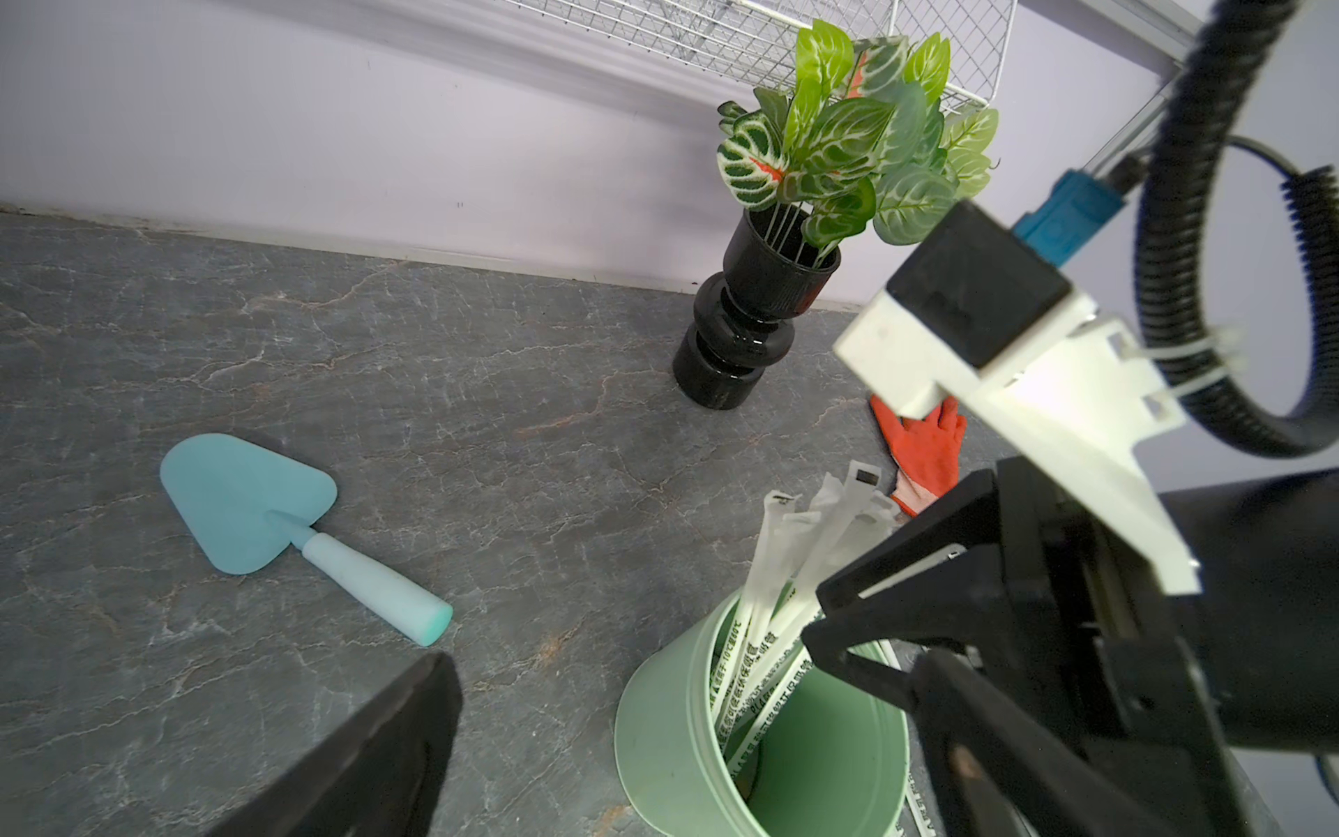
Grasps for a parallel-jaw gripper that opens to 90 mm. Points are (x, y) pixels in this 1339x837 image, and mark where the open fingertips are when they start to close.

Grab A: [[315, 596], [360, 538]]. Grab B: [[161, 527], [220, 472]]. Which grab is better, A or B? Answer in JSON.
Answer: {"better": "A", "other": "finger_hits_object"}

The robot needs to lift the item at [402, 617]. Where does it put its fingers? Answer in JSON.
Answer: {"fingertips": [[289, 579], [335, 521]]}

